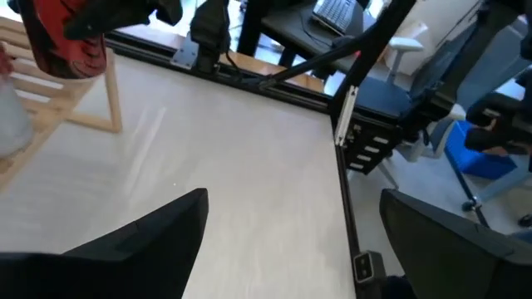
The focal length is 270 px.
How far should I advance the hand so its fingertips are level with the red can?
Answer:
That'd be 19.2 centimetres.
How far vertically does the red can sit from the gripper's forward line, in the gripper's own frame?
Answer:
Offset is 5.2 centimetres up.
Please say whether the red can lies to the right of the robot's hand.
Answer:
No
